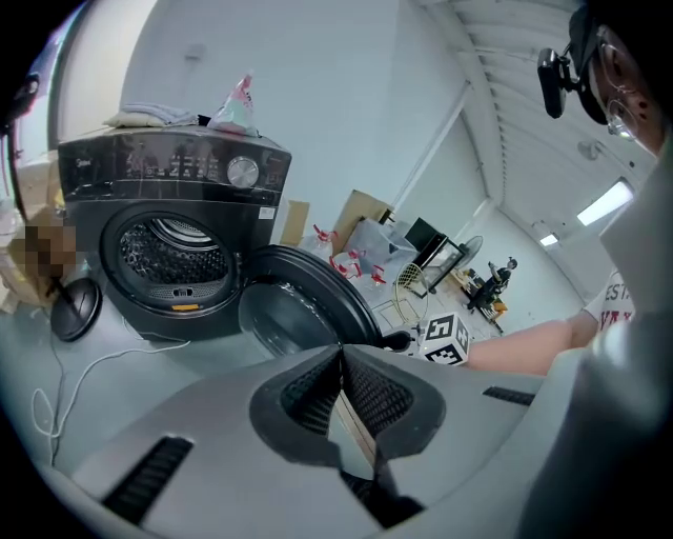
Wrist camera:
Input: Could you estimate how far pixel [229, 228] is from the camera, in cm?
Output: The camera is 35.3 cm from pixel [229, 228].
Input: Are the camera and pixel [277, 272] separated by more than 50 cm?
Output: Nope
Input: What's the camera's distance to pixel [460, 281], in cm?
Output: Roughly 328.8 cm from the viewpoint.
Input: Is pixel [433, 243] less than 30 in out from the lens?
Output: Nope
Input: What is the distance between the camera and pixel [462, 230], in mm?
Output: About 3663 mm.
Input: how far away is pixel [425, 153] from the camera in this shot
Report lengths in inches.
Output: Maybe 51.8 in.
